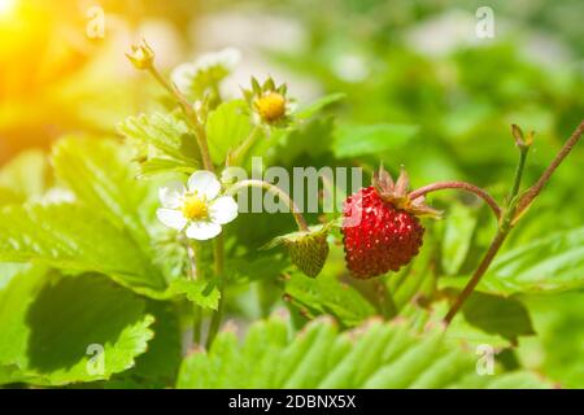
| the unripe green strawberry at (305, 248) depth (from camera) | 8.5 inches. |
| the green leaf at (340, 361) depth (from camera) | 8.2 inches. |
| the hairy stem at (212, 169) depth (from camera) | 8.5 inches. |
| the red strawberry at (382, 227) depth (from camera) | 8.7 inches. |
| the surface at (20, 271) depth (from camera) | 10.0 inches. |
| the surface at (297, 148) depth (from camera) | 10.1 inches. |
